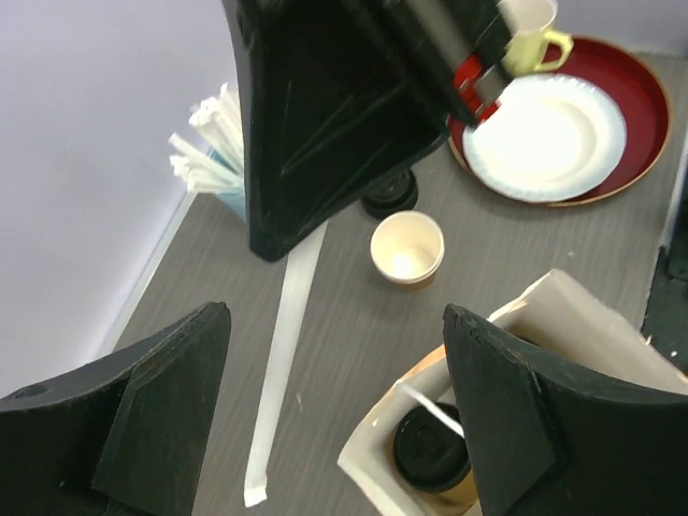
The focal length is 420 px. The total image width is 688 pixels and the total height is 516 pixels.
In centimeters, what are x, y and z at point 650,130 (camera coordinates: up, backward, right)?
(18.4, -59.2, 43.4)

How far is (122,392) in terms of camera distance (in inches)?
2.99

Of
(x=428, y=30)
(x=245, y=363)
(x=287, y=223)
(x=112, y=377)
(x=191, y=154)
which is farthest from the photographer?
(x=245, y=363)

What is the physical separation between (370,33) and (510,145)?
56.6cm

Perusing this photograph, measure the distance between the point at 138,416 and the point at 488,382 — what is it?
7.9cm

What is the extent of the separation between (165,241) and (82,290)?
15.2 centimetres

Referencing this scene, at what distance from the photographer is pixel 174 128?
715 millimetres

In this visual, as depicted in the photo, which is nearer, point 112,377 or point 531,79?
point 112,377

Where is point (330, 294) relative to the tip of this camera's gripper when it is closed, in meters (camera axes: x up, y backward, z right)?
(-0.032, -0.476, -0.018)

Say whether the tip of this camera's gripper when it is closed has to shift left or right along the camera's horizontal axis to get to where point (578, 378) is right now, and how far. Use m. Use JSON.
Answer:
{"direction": "right", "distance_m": 0.048}

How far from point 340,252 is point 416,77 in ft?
1.74

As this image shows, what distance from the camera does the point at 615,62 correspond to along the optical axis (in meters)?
0.64

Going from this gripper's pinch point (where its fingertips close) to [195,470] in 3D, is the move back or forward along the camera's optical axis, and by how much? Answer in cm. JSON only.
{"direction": "back", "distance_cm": 3.6}

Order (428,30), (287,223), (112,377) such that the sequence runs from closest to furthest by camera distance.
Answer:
(112,377)
(428,30)
(287,223)

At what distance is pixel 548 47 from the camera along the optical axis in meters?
0.63

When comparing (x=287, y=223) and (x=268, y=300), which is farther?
(x=268, y=300)

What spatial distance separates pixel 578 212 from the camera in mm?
581

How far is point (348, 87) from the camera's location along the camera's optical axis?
124 mm

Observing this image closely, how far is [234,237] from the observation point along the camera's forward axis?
699 millimetres

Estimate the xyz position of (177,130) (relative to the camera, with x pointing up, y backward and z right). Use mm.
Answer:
(223, -723, -288)

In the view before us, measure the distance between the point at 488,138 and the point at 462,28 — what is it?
21.93 inches

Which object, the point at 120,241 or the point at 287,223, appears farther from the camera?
the point at 120,241

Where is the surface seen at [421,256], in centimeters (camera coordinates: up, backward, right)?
(0.5, -50.9, 9.3)

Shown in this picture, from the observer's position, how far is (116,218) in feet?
2.18

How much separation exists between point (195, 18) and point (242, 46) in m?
0.70

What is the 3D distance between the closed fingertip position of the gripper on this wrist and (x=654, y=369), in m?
0.28

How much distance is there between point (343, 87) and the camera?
0.12 metres
